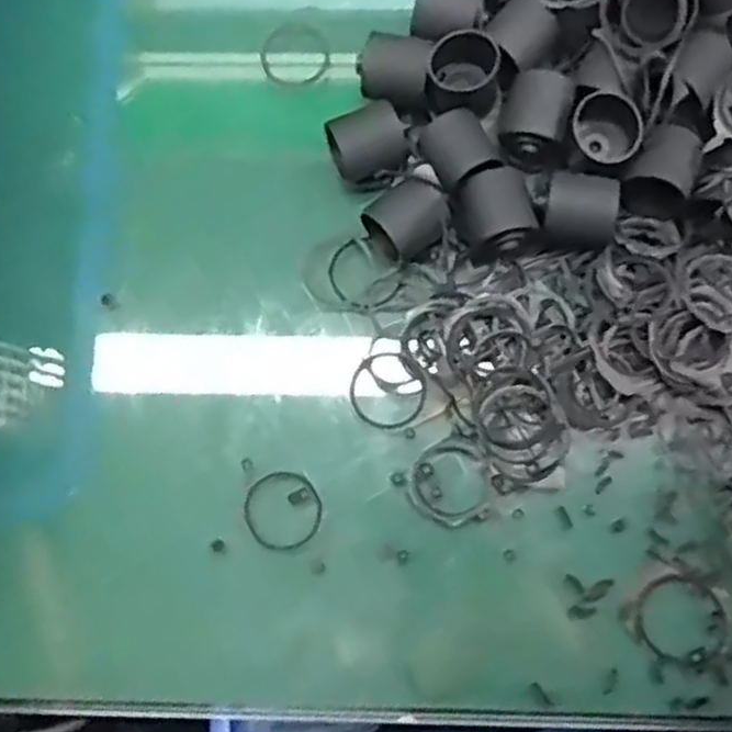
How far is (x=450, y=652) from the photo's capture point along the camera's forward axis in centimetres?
36.2

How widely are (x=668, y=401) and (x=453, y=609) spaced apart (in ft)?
0.428

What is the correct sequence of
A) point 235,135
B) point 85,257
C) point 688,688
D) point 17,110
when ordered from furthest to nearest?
1. point 235,135
2. point 85,257
3. point 17,110
4. point 688,688

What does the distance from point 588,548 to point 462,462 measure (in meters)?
0.065

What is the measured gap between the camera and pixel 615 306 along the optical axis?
0.373m

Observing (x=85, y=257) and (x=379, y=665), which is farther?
(x=85, y=257)

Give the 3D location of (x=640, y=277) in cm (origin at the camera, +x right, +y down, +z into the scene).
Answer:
(12.4, -4.0, 38.2)

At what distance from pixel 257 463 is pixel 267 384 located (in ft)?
2.125

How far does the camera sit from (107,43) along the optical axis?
56.7 cm

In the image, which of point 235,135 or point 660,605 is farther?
point 235,135

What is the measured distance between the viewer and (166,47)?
29.33 inches

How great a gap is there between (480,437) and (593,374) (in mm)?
57

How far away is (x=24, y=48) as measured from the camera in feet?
1.572

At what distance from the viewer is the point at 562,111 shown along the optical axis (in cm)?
37.0

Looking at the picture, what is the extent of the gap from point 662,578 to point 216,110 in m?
0.543

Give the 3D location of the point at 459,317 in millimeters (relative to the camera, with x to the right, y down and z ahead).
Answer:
(41, -21, 375)

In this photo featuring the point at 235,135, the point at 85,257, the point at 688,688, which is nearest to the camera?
the point at 688,688

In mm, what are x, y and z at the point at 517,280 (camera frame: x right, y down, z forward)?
(69, -39, 385)

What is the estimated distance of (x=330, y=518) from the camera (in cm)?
37.3

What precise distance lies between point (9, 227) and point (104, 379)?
64.3 centimetres

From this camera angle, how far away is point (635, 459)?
1.223 feet

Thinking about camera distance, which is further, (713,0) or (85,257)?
(85,257)

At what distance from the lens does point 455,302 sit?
0.380m
